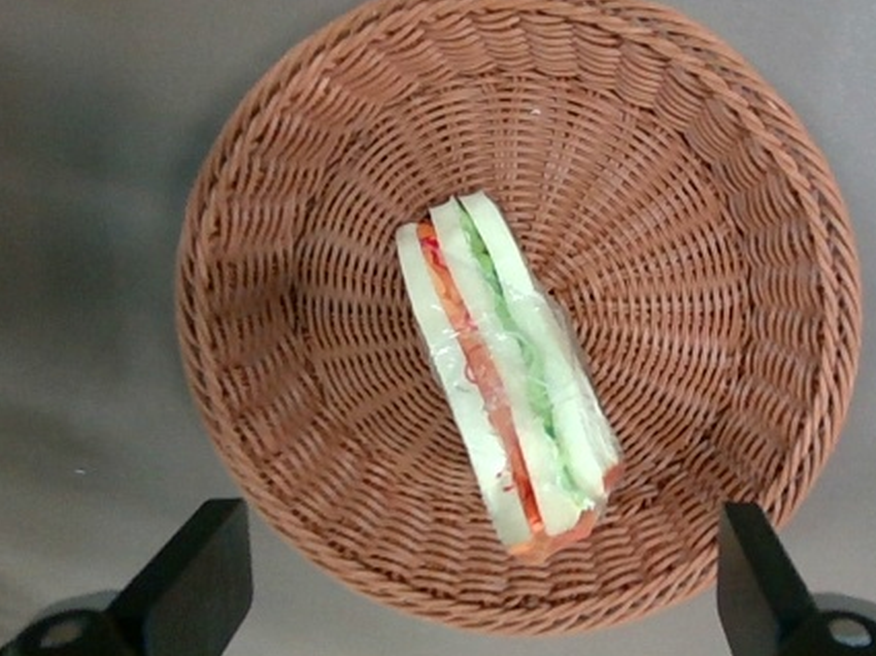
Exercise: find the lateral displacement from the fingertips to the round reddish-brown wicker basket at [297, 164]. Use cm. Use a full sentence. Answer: Seen from the wrist camera, the round reddish-brown wicker basket is offset from the fingertips by 10 centimeters to the left.
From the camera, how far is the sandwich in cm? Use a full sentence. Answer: The distance from the camera to the sandwich is 30 centimeters.
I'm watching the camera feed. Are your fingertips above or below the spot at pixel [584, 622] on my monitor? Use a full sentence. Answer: The fingertips appear above the spot at pixel [584, 622] in the 2D image.
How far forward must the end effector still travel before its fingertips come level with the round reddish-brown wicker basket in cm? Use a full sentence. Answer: The fingertips would come level with the round reddish-brown wicker basket after a forward move of 21 centimeters.
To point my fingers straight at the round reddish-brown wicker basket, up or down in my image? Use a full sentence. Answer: In the camera picture, the vertical way to aim at the round reddish-brown wicker basket is up.
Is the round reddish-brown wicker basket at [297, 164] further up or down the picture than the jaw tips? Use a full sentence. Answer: In the picture, the round reddish-brown wicker basket at [297, 164] appears further up.
